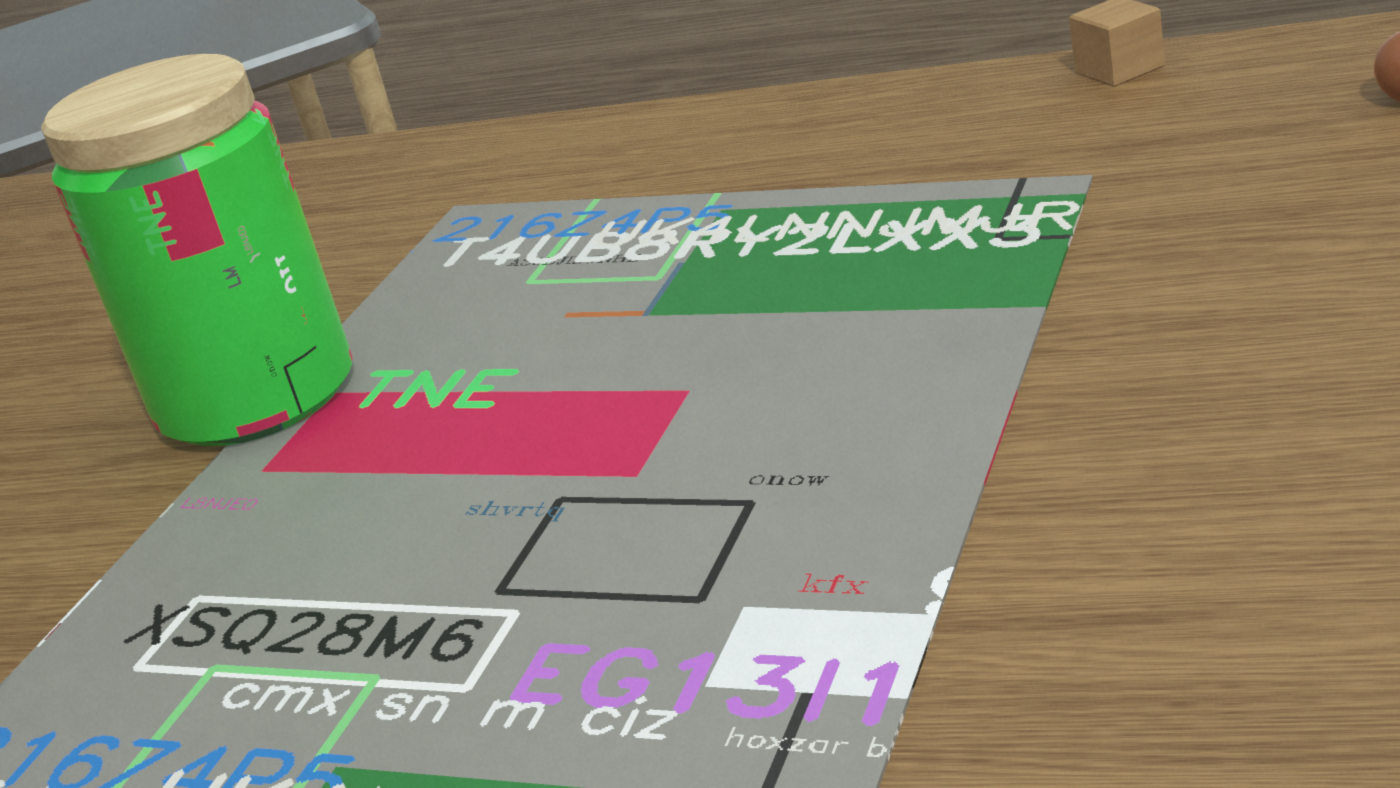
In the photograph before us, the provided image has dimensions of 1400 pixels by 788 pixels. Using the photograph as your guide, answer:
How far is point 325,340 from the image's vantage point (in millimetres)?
692

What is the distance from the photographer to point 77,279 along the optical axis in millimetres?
870

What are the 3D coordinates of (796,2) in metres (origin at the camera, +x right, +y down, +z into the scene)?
(0.154, -0.623, 2.950)

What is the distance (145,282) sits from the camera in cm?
65.1

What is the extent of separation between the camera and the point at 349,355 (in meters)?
0.713

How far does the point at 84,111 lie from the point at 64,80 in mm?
1178

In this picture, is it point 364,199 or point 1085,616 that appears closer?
point 1085,616

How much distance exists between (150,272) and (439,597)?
0.559 ft

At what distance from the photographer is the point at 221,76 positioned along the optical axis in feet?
2.142

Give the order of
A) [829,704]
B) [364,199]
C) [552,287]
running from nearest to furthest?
[829,704] → [552,287] → [364,199]

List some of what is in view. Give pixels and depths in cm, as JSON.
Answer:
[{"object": "block", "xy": [1117, 41], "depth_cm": 80.4}]

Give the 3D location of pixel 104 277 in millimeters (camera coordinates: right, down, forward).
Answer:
(-212, -41, 659)

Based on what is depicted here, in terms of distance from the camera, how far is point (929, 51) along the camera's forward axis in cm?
264.2

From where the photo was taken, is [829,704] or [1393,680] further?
[829,704]

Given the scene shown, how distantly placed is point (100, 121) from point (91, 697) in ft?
0.657

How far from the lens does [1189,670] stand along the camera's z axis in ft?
1.566

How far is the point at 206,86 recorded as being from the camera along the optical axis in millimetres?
646

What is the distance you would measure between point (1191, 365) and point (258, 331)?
325 mm
